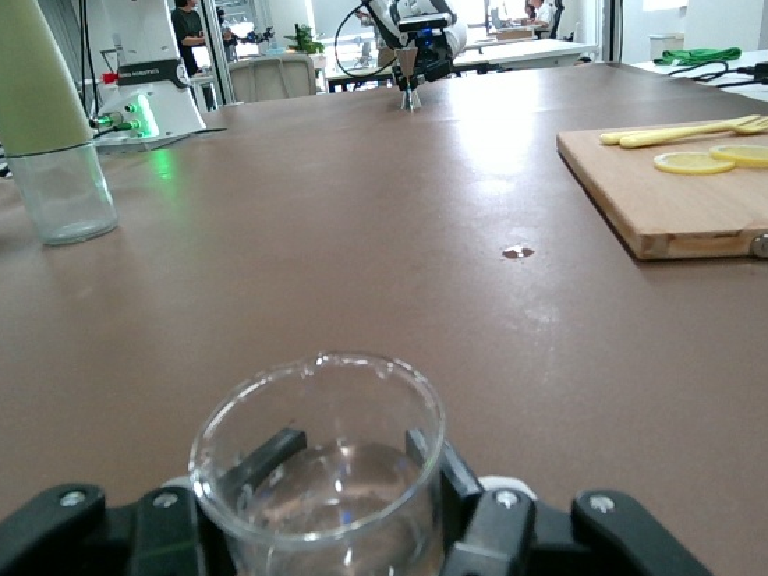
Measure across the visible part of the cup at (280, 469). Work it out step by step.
Real size ≈ 5.5 cm
Edge pixels: (187, 469), (439, 469)
Size in pixels = 439 − 187 = 252 px
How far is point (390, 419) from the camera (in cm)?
14.7
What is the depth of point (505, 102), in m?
1.025
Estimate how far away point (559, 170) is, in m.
0.526
